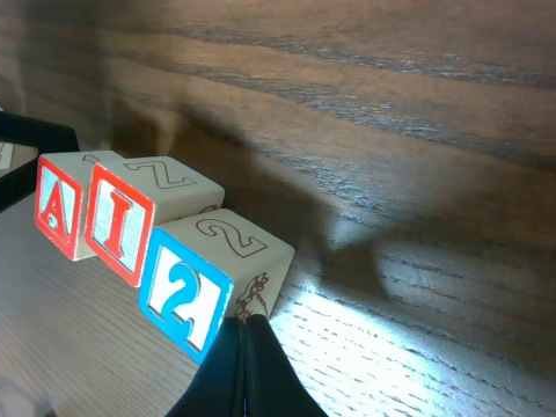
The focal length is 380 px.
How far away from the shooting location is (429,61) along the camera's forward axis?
0.09 metres

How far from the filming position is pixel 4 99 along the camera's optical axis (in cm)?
19.5

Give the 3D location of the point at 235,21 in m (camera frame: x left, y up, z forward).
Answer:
(0.013, 0.055, 0.110)

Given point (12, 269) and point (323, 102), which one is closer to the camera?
point (323, 102)

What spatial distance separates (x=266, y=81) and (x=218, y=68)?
0.02 meters

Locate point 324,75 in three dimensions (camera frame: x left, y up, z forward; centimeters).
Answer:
(-1.2, 3.4, 9.9)

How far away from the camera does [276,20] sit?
0.338 feet

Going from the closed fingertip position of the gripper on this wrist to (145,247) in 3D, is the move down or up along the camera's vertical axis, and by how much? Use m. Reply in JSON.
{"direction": "up", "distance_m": 0.024}

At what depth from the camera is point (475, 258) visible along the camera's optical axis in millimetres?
88

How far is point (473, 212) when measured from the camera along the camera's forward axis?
87 mm

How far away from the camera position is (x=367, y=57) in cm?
9.3

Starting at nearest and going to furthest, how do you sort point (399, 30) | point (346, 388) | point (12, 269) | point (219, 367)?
point (219, 367) < point (399, 30) < point (346, 388) < point (12, 269)

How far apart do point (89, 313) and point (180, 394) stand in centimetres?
6.6

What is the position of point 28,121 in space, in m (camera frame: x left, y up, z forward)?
(0.094, 0.033, 0.132)

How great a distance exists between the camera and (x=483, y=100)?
82mm

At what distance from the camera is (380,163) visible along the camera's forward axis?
0.312 feet

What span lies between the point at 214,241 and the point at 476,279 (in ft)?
0.20

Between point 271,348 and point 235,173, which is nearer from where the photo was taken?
point 271,348

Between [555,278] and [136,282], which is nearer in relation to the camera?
[555,278]

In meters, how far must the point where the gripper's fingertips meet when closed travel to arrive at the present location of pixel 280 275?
0.02

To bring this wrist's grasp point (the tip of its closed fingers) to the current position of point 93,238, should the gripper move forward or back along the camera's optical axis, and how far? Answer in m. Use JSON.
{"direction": "forward", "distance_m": 0.019}

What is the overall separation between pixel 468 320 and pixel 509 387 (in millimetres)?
16

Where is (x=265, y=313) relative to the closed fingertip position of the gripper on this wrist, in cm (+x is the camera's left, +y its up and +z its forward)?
(-0.6, 0.4, 1.6)

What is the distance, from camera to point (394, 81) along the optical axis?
90 millimetres

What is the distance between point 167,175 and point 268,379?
0.235 feet

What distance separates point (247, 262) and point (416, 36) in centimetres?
6.5

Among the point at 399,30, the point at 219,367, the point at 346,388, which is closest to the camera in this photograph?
the point at 219,367
